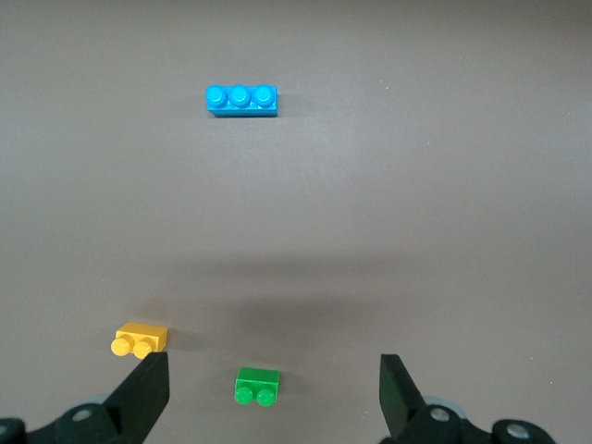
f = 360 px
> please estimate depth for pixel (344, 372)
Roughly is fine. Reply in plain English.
In this image, the depth of pixel (344, 372) is roughly 57 centimetres.
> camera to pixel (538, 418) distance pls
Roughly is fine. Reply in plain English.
Relative to the camera, pixel (538, 418) sits at a depth of 58 centimetres.
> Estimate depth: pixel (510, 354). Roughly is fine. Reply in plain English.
Pixel (510, 354) sits 57 centimetres from the camera.
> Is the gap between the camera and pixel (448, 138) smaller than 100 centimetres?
Yes
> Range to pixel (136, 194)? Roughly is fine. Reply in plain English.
In this image, the depth of pixel (136, 194) is roughly 54 centimetres.
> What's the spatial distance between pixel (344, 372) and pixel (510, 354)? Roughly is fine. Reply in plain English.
Pixel (344, 372) and pixel (510, 354) sit about 27 centimetres from each other.
